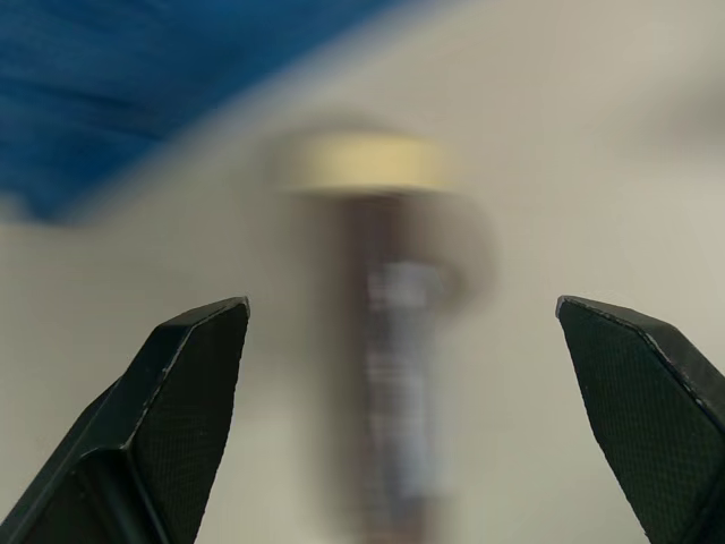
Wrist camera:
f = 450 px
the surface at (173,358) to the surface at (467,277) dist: 8.5 centimeters
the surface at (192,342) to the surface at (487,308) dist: 8.4 centimeters
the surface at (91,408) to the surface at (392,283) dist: 8.3 centimeters
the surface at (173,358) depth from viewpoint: 6.7 centimeters
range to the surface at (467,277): 12.8 centimeters
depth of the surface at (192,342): 7.2 centimeters
